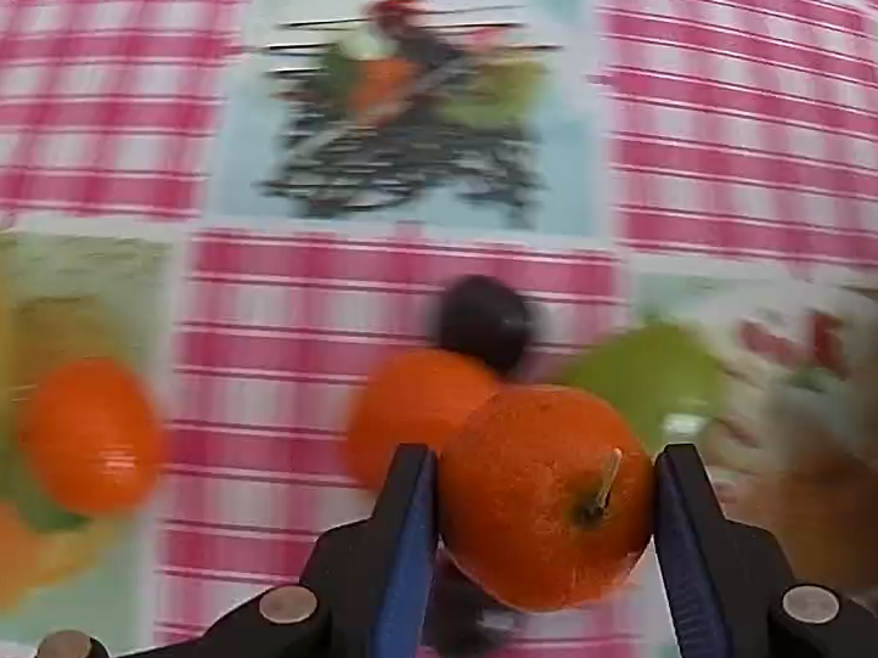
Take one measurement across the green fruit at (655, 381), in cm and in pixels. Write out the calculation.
Physical span: about 3.2 cm
Opposite edges: (604, 341), (708, 423)
Span in the image = sqrt((708 - 604)^2 + (423 - 341)^2) = 132 px
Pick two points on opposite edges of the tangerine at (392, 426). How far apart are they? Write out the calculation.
Physical span: about 3.6 cm
Opposite edges: (350, 471), (461, 355)
Span in the image = sqrt((461 - 350)^2 + (471 - 355)^2) = 161 px
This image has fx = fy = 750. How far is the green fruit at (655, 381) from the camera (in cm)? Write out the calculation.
Depth = focal length * physical span / span in the image = 750 * 3.2 / 132 = 18.2 cm
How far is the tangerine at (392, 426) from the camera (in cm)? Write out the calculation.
Depth = focal length * physical span / span in the image = 750 * 3.6 / 161 = 16.8 cm
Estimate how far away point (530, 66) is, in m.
0.239
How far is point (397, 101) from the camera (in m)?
0.223
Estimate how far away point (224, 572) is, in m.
0.163
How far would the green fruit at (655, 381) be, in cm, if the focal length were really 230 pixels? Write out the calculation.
Depth = focal length * physical span / span in the image = 230 * 3.2 / 132 = 5.6 cm
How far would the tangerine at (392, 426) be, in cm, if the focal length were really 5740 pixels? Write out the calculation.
Depth = focal length * physical span / span in the image = 5740 * 3.6 / 161 = 128.3 cm
